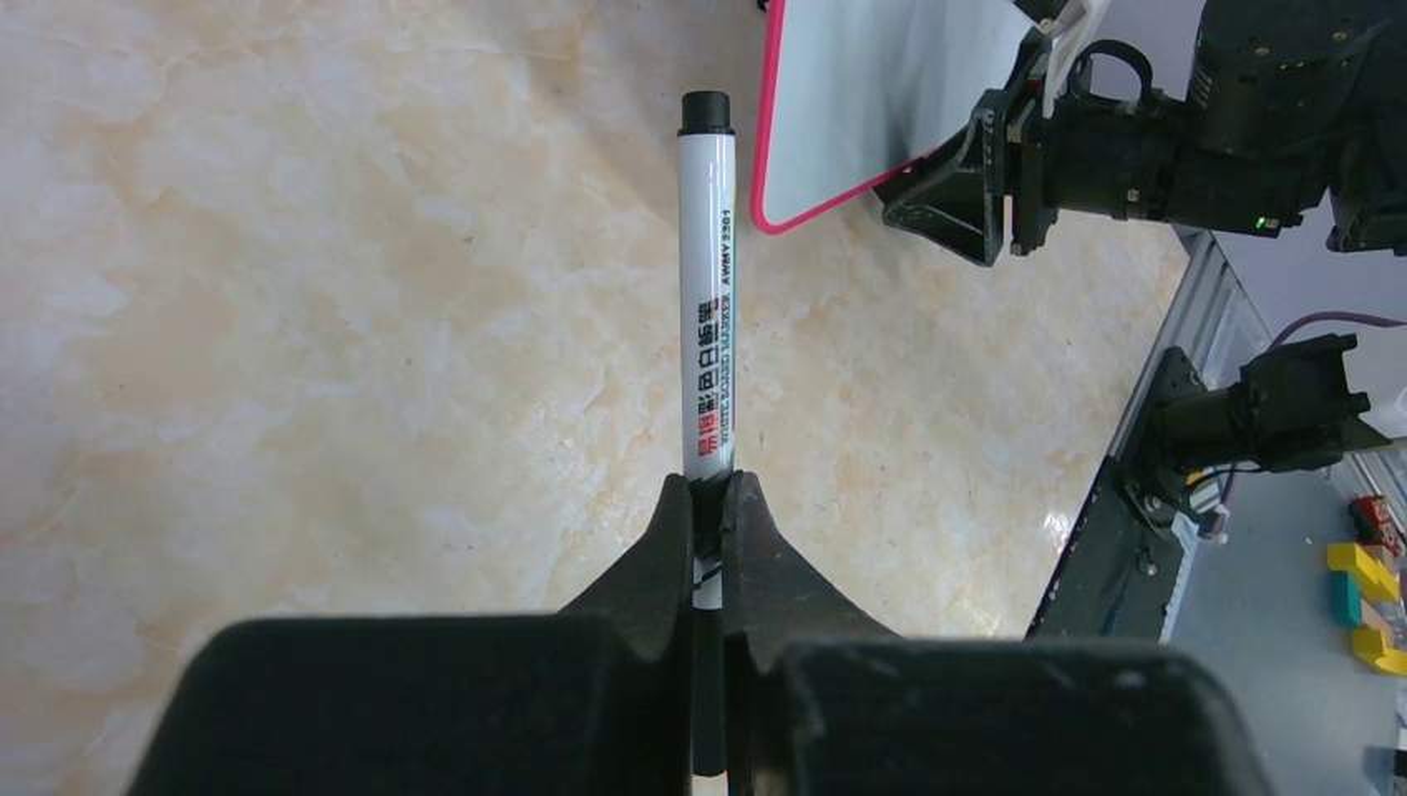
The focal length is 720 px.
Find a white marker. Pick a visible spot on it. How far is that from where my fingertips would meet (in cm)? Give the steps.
Where the fingertips would meet: pixel (715, 491), depth ≈ 14.9 cm
White marker: pixel (705, 133), depth ≈ 12.5 cm
Ahead = object depth - fingertip depth = 12.5 - 14.9 = -2.4 cm
Right of the fingertips ≈ -0.2 cm
Down from the fingertips ≈ -6.6 cm
Straight-line distance = √(ahead² + right² + down²) = √((-2.4)² + (-0.2)² + (-6.6)²) = 7.0 cm
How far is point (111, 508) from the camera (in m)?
0.233
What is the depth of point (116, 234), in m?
0.250
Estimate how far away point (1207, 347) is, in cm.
72.3
